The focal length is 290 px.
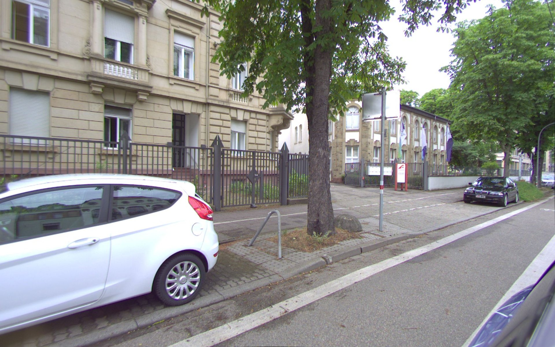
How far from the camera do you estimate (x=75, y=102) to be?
11.6 meters

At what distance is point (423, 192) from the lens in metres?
17.9

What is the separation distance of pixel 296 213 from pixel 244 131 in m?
8.98

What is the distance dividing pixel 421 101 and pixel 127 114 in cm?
4957

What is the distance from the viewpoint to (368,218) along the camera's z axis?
29.3ft

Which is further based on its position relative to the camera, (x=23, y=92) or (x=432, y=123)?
(x=432, y=123)

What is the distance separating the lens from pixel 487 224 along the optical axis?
8429 millimetres

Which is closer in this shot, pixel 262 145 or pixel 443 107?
pixel 262 145

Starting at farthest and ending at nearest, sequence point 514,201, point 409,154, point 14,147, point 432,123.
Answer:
point 432,123
point 409,154
point 514,201
point 14,147

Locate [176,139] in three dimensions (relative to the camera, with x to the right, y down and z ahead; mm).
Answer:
(-5589, -1667, 16415)

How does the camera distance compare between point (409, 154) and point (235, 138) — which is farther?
point (409, 154)

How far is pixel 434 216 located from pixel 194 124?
1231 centimetres

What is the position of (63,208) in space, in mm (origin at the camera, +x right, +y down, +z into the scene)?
(-2683, 465, 3661)

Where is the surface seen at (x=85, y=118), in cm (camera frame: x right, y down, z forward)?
(-773, -202, 1178)

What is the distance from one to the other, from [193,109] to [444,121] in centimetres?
3461

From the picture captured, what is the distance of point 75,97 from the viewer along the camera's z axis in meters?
11.6

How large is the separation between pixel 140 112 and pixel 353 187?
14346mm

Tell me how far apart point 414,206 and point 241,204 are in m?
7.31

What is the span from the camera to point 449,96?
19.8 meters

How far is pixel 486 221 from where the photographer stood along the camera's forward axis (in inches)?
354

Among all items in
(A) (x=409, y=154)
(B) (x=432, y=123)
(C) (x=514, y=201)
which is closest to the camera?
(C) (x=514, y=201)

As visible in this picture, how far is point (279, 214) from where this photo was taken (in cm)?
890

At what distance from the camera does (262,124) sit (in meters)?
17.6
